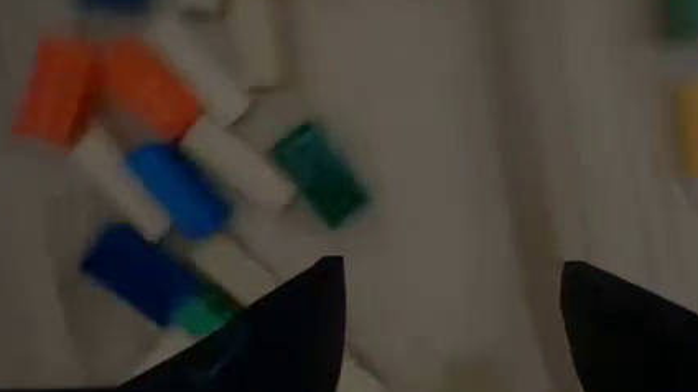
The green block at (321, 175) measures 35mm across.
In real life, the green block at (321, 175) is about 66mm long.
